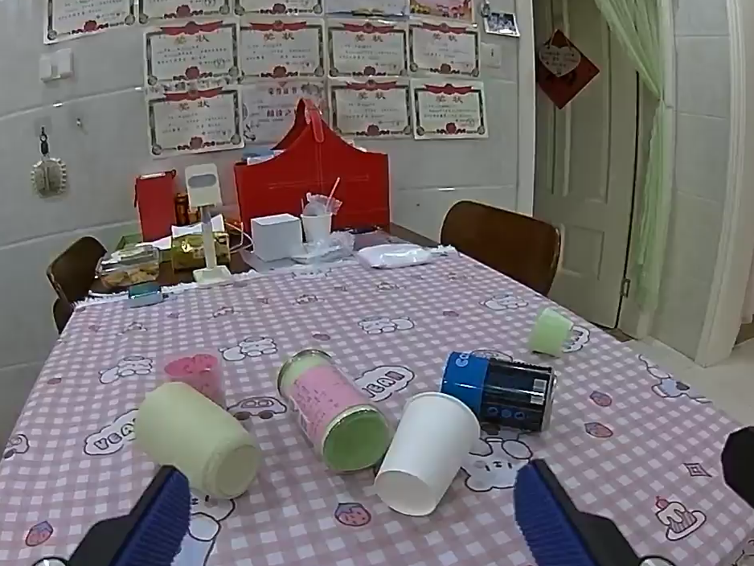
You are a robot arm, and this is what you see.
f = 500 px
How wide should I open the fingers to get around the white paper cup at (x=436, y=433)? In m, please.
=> 0.057 m
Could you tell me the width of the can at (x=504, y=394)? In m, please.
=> 0.062 m
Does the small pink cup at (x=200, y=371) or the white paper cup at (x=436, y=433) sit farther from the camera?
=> the small pink cup
